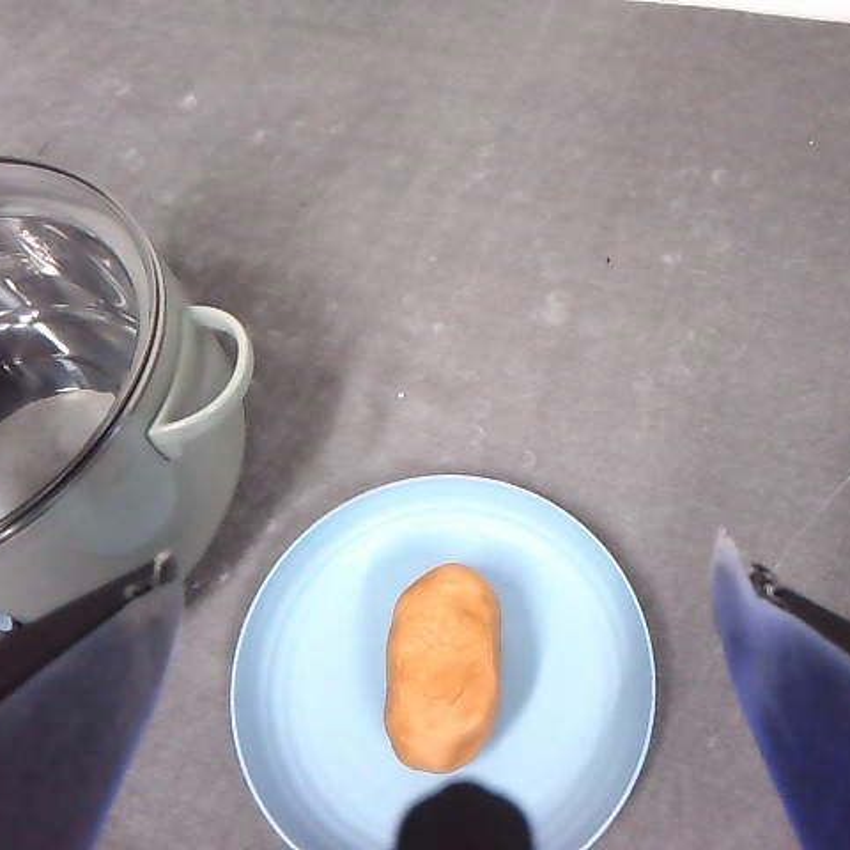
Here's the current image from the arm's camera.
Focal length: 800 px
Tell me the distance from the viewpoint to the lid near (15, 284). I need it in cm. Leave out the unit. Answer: 42.9
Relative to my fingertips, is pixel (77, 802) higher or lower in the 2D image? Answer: lower
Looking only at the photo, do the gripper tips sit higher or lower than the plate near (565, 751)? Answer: higher
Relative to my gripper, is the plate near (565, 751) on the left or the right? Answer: right
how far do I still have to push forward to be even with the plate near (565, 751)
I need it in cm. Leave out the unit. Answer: 17.6
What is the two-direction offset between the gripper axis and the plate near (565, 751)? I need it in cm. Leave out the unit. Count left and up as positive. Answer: -5.4, -20.5
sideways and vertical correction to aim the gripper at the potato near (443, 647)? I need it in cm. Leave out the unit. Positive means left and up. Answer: 0.3, -14.4
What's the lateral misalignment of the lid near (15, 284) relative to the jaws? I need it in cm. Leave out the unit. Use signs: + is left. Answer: 23.2
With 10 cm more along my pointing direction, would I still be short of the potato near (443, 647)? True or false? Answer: true
